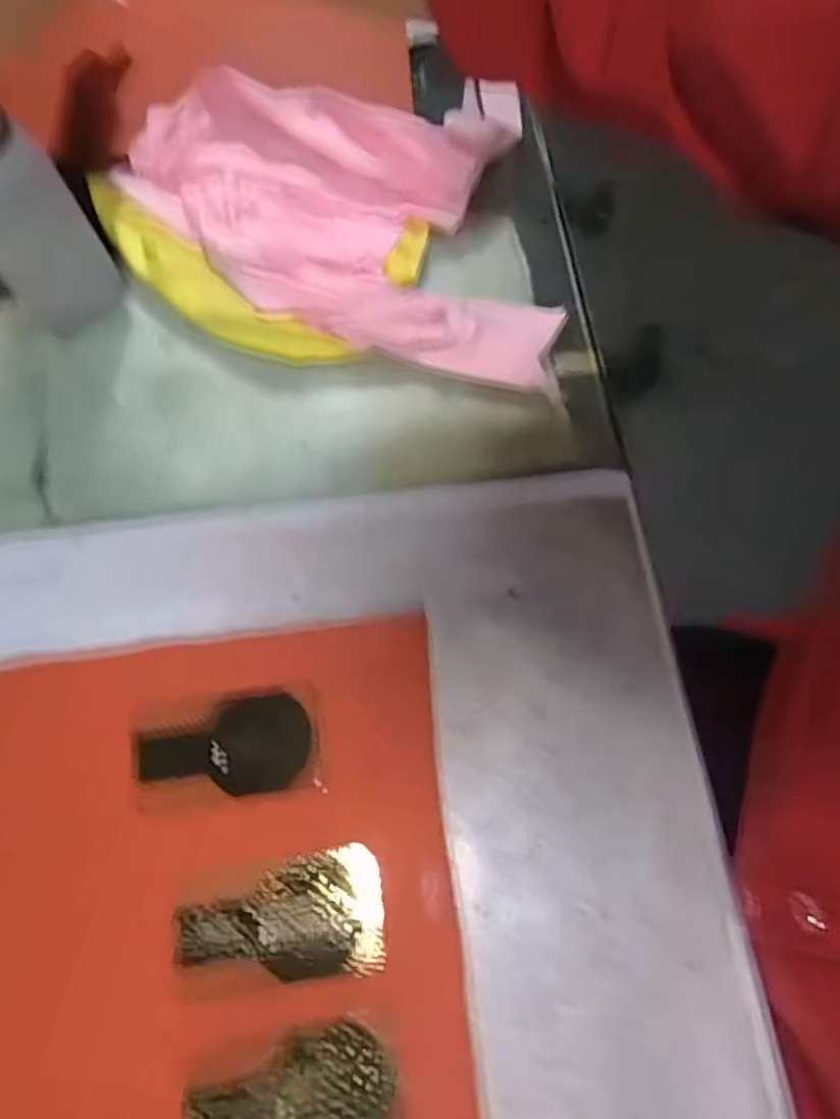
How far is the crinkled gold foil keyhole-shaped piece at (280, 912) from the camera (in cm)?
30.8
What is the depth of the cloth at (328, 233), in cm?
42.3
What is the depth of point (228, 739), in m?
0.328
